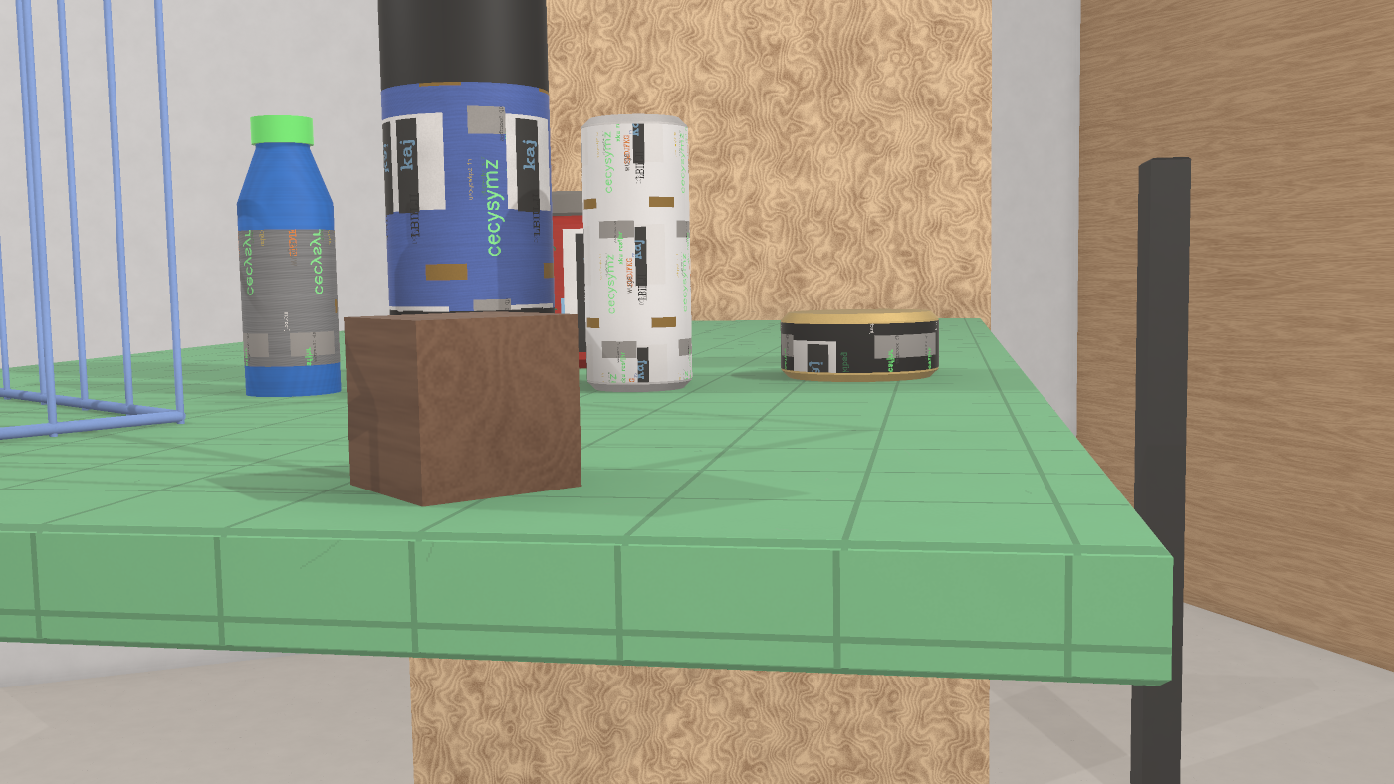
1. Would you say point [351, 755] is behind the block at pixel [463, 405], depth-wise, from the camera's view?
yep
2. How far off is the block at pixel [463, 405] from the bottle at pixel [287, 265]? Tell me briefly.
Approximately 13.4 inches.
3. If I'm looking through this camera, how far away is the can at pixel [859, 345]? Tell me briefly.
26.5 inches.
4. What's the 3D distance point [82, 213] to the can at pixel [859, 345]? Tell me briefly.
It comes to 112.6 inches.
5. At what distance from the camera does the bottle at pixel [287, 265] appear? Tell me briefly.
Its depth is about 25.4 inches.
